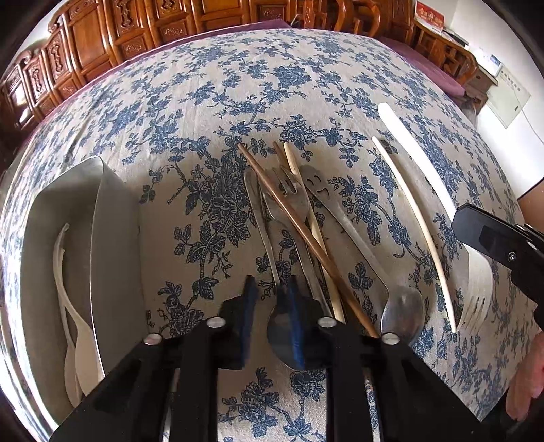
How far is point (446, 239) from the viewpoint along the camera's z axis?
0.457ft

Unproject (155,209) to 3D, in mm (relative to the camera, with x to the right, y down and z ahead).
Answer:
(-92, -18, 148)

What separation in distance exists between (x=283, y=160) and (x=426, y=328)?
17.8cm

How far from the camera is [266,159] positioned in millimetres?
164

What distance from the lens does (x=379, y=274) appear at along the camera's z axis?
0.429 feet

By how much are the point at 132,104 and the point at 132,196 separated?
0.619 ft

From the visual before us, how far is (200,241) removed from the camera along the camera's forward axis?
139mm

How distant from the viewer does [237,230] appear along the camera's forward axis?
0.466 ft

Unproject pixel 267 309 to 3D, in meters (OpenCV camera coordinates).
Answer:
(-0.002, 0.048, 0.124)

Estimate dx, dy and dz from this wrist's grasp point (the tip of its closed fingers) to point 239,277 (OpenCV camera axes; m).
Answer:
(-0.020, -0.005, 0.001)

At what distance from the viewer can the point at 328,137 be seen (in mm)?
174

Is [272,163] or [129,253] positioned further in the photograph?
[272,163]

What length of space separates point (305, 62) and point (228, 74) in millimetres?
116

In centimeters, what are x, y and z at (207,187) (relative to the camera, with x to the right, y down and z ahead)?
(-4.9, -3.4, 15.4)

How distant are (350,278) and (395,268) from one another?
38 mm

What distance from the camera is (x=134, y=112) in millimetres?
199

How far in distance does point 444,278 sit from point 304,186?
0.450 feet

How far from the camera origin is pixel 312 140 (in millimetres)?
172

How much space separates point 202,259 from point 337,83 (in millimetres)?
263

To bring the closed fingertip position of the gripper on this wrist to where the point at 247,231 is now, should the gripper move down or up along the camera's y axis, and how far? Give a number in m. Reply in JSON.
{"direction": "up", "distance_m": 0.035}

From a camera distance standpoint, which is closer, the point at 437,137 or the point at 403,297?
the point at 403,297

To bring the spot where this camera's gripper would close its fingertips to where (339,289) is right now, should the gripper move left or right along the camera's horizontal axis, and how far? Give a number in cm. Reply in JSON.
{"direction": "right", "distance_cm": 4.1}

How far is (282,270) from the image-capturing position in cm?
13.3

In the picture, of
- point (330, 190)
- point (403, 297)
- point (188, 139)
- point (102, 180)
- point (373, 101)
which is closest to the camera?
point (102, 180)

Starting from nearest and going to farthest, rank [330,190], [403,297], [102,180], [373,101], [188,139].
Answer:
[102,180] → [403,297] → [330,190] → [188,139] → [373,101]

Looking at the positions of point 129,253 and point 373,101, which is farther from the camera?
point 373,101

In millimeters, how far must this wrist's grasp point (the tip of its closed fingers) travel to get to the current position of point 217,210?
65
